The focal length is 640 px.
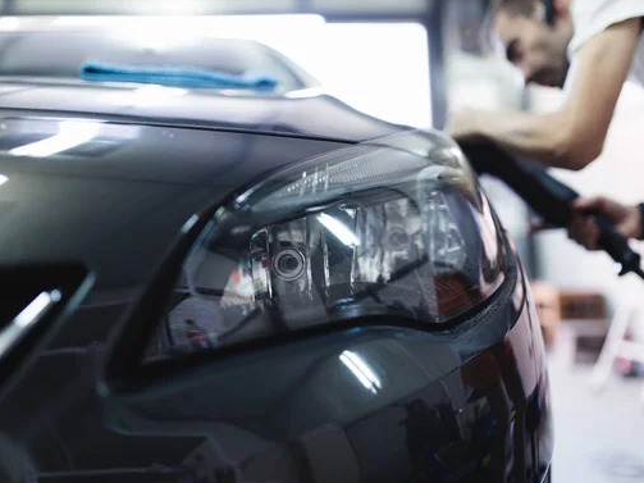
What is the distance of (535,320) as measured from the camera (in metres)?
0.74

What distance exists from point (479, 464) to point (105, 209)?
1.29 feet

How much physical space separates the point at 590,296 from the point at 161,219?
14.7 feet

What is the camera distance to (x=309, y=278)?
58 cm

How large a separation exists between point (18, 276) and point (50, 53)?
1131 millimetres

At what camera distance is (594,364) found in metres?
3.72

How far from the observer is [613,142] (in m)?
4.52

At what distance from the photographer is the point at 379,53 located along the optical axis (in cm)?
648

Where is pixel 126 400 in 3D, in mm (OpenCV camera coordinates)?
(-144, 117, 473)

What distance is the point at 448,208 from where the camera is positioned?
2.20 ft

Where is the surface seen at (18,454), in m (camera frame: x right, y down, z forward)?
(-0.20, 0.14, 0.43)

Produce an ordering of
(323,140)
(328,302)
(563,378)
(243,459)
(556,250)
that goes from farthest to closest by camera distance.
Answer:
(556,250) > (563,378) > (323,140) > (328,302) > (243,459)

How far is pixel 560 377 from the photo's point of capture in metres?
3.45

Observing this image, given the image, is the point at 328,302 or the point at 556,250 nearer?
the point at 328,302

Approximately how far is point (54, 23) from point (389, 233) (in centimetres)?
141

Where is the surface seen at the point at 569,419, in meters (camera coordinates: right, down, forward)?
(1.03, 0.74, 2.62)

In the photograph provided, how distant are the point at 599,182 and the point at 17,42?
4.30 metres

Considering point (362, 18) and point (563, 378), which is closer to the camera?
point (563, 378)

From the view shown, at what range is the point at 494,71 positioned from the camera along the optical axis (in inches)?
249

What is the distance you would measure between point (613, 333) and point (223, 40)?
2.93 meters

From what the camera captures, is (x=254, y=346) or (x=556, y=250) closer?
(x=254, y=346)

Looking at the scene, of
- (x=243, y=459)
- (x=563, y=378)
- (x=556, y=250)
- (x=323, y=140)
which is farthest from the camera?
(x=556, y=250)

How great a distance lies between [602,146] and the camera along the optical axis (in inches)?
46.0
